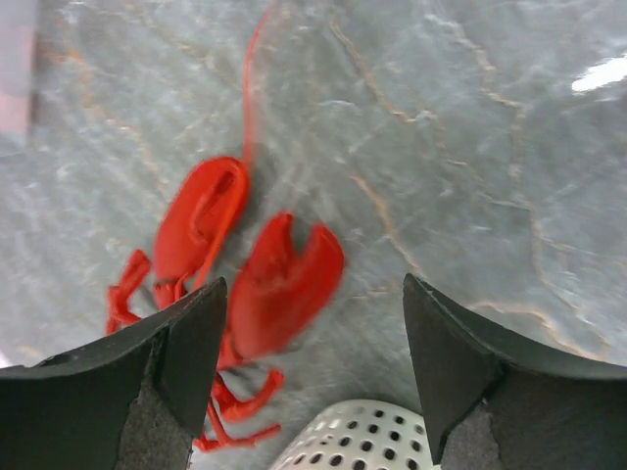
[INFO] sideways move to the red toy lobster near (x=281, y=286) (inches; use signs: + is right): -0.6
[INFO] remaining fingertip advance to the red toy lobster near (x=281, y=286) (inches): 0.7
